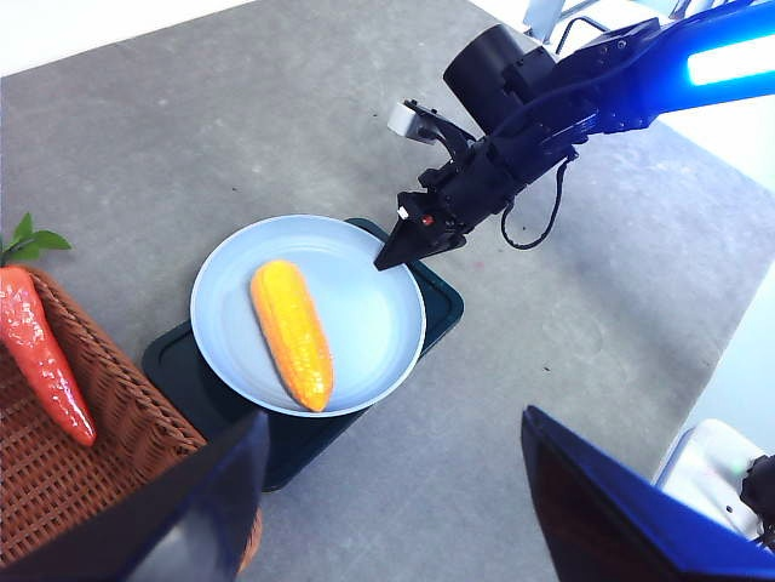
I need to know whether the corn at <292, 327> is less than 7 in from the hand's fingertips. nope
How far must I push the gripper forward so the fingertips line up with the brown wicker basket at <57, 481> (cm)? 21.2 cm
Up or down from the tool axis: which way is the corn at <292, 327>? down
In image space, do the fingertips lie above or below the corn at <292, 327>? below
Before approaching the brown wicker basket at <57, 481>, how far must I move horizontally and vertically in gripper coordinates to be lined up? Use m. 0.239 m left, 0.190 m down
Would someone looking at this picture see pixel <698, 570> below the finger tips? yep
